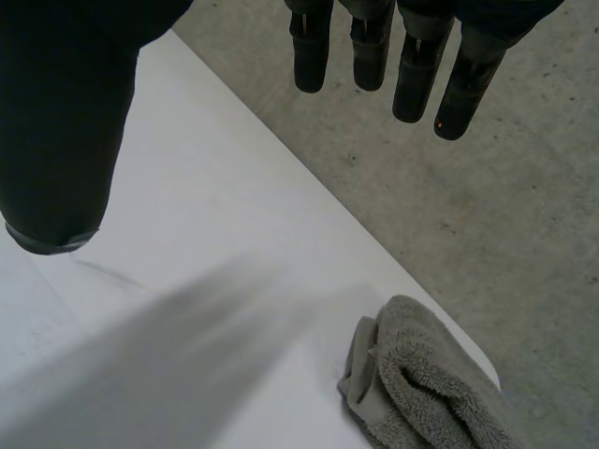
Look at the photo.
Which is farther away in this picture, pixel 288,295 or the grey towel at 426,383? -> pixel 288,295
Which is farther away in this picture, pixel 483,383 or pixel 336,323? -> pixel 336,323
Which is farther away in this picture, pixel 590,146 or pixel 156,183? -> pixel 590,146
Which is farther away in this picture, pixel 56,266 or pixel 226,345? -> pixel 226,345
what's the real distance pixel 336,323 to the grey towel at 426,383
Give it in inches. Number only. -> 5.1
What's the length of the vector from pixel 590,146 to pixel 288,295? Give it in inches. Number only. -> 19.9
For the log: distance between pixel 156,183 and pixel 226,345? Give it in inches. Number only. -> 6.8
